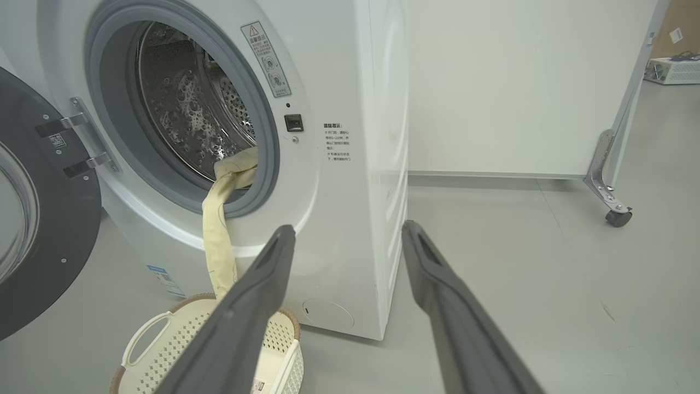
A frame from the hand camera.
(1) Estimate depth: the caster at (x=618, y=216). (Unit: inches)
Solution: 29.2
(2) Tell me the distance from the camera to the white wall panel at (x=519, y=82). (Unit: inches)
Solution: 30.5
(3) What depth would a depth sensor at the camera report for the washing machine at (x=355, y=164) in inches?
Solution: 12.8
(4) From the camera, how far is the cream-yellow clothes at (x=219, y=235) in inches?
Solution: 18.4
(5) The surface at (x=237, y=34): less than 6 in from camera?
Solution: no
(6) Calculate the distance from the cream-yellow clothes at (x=219, y=235) to the white wall panel at (x=519, y=82). (Unit: inches)
Solution: 34.7
